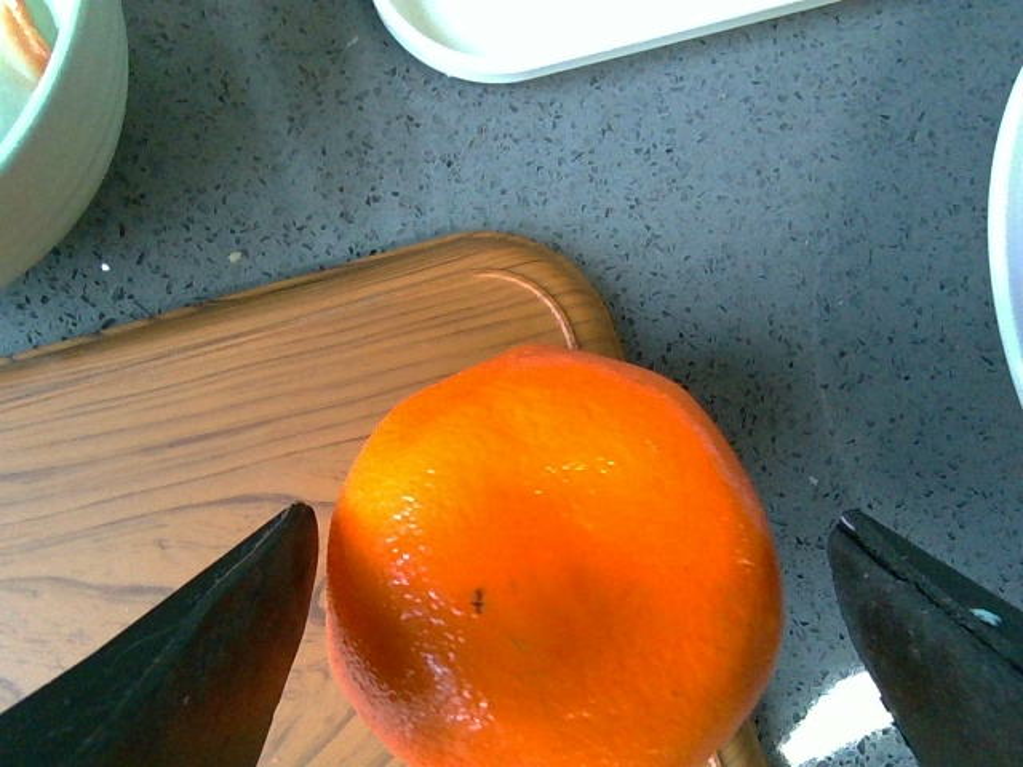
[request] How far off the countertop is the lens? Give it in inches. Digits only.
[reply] 6.4
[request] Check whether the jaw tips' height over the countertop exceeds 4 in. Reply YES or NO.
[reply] NO
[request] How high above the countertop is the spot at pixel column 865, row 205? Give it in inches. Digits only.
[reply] 0.0
